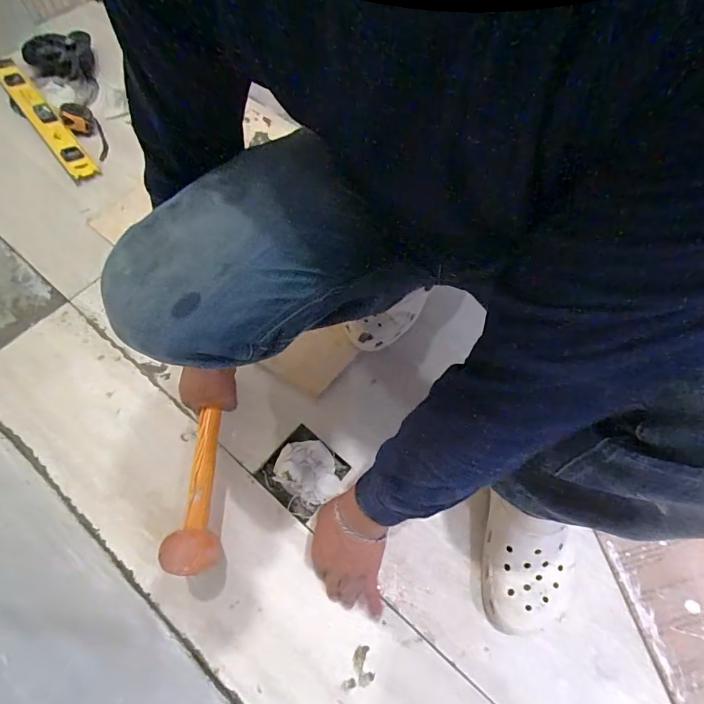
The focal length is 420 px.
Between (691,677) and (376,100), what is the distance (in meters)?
0.751

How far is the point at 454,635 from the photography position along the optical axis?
1.783 ft

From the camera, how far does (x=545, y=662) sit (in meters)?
0.531

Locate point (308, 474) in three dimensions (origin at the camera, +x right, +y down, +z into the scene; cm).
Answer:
(-6.2, 17.2, 59.4)

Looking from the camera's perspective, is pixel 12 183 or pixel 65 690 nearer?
pixel 65 690

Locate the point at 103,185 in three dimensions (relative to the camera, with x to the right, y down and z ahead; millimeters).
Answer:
(-491, -330, 836)

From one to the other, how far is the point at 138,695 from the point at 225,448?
0.980ft

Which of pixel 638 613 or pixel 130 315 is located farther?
pixel 638 613

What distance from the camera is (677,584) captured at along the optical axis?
56.5 cm

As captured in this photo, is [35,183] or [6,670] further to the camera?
[35,183]

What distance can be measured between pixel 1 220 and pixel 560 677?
3.790ft

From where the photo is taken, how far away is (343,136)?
377mm

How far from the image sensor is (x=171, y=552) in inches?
19.13

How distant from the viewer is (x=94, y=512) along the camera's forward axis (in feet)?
1.945

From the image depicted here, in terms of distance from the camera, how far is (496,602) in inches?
20.54

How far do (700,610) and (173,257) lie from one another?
755 mm

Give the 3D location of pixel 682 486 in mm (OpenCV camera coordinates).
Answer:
(188, 77, 241)

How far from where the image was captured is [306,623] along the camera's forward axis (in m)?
0.547

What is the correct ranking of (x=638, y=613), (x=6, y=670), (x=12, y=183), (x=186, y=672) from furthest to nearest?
(x=12, y=183)
(x=638, y=613)
(x=186, y=672)
(x=6, y=670)

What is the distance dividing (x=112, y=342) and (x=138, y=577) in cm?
36.6

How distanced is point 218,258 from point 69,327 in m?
0.559

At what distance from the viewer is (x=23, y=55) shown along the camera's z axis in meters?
0.941

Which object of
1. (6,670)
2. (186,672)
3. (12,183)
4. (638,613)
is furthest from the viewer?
(12,183)
